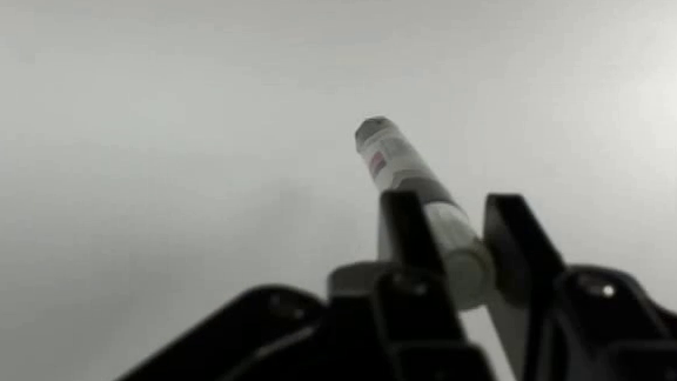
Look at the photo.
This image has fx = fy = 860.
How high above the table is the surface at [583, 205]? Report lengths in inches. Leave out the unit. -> 0.0
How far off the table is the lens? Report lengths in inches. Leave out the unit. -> 13.5
